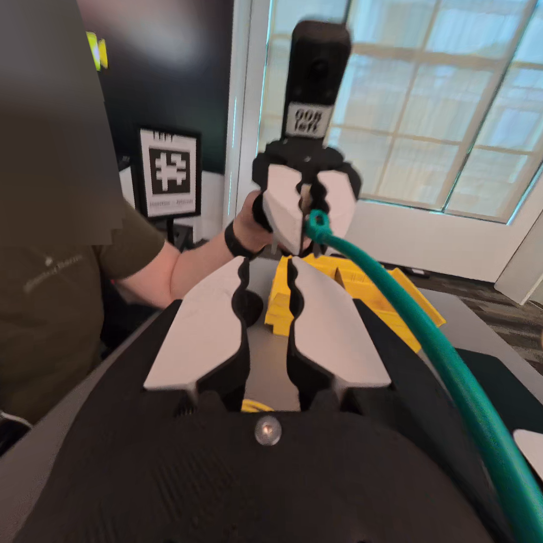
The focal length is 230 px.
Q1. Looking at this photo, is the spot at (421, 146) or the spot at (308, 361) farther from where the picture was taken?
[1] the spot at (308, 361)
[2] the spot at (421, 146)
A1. 2

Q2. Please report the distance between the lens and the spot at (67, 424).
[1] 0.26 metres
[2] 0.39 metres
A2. 1

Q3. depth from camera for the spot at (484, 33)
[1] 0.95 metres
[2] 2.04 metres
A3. 2

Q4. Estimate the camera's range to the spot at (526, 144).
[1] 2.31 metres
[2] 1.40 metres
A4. 1

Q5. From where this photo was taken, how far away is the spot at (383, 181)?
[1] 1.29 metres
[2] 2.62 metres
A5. 2

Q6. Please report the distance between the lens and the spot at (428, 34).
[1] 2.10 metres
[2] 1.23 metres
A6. 1

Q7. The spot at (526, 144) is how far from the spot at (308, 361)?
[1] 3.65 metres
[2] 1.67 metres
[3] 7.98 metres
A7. 1

